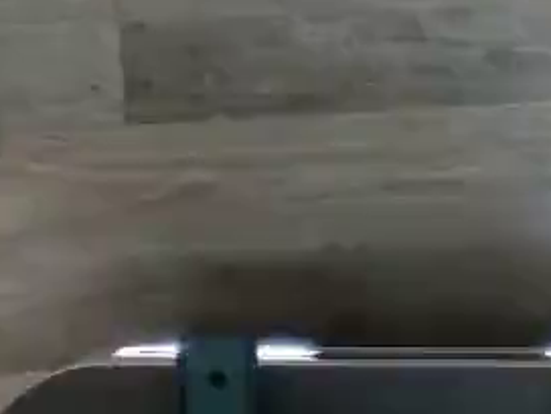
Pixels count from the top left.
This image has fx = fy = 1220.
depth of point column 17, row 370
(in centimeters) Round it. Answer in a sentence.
In camera coordinates, point column 17, row 370 has a depth of 101 centimeters.
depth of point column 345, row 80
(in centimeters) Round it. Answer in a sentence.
In camera coordinates, point column 345, row 80 has a depth of 98 centimeters.
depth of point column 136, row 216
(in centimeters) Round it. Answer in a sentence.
In camera coordinates, point column 136, row 216 has a depth of 100 centimeters.
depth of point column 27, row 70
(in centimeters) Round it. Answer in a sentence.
In camera coordinates, point column 27, row 70 has a depth of 101 centimeters.
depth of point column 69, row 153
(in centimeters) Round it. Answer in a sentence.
In camera coordinates, point column 69, row 153 has a depth of 100 centimeters.
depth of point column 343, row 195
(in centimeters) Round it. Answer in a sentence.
In camera coordinates, point column 343, row 195 has a depth of 98 centimeters.
